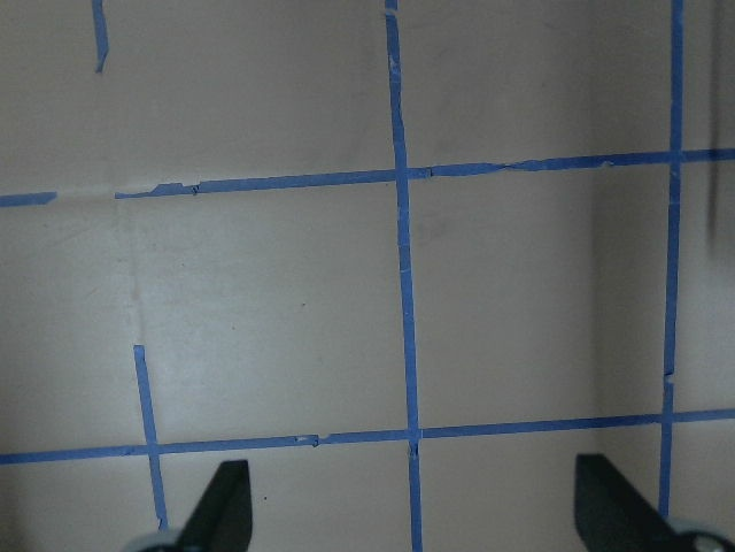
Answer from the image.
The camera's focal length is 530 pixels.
> Range to the spot at (x=589, y=286)?
[A] 11 inches
[B] 19 inches
[B] 19 inches
> 34 inches: is the spot at (x=500, y=136) farther than that from the camera?
[A] No
[B] Yes
[A] No
> How far is the spot at (x=273, y=107) from where the picture was taken?
[A] 18 inches
[B] 33 inches
[C] 9 inches
[A] 18 inches
> distance from camera to the spot at (x=482, y=450)?
[A] 12 inches
[B] 20 inches
[B] 20 inches
> Checking: how far is the spot at (x=225, y=53) from my camera right now?
[A] 17 inches
[B] 30 inches
[A] 17 inches
> At what distance from the camera does the spot at (x=513, y=307) appear?
[A] 29 inches
[B] 19 inches
[B] 19 inches
